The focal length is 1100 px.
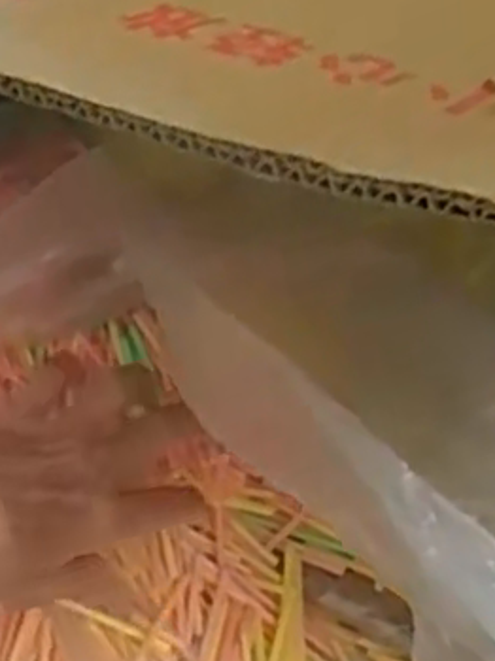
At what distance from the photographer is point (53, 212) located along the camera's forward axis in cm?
49.2

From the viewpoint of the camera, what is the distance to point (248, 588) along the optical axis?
19.51 inches

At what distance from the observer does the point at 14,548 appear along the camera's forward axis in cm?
38.5

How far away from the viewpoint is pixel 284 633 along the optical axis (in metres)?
0.486

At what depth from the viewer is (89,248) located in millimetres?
504

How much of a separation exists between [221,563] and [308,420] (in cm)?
20.4

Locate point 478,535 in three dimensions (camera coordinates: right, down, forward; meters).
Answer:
(0.057, 0.051, 0.276)

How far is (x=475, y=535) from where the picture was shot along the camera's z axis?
0.905 feet

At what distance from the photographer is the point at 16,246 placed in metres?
0.499

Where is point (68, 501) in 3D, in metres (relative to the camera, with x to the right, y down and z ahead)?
(-0.068, 0.065, 0.410)

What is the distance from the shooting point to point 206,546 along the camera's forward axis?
0.504 metres

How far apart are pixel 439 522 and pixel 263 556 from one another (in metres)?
0.242

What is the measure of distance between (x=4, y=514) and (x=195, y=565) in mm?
129

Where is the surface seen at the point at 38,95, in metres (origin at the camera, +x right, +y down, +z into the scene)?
(-0.058, -0.065, 0.309)

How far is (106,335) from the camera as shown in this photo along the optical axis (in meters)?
0.550
